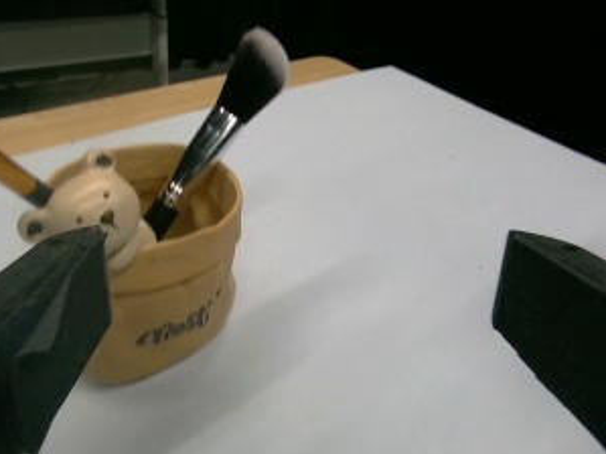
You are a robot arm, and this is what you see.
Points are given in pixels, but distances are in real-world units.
The distance from point 189,25 to point 550,288 is 228.4 cm.
Between point 523,424 and point 554,351, the distance is 15.6 cm.
Of point 189,25 and point 509,296, the one nearer the lens is point 509,296.
Of point 45,86 and point 554,351, the more remote from the camera is point 45,86.
From the viewpoint of this photo, point 416,102 is 48.1 cm away.
In this image, the depth of point 523,424 is roughly 21.0 cm.
In the real scene, point 509,296 and point 45,86 are separated by 216.5 cm, point to point.
Judging by eye, point 550,288 is 8.3 cm from the camera.
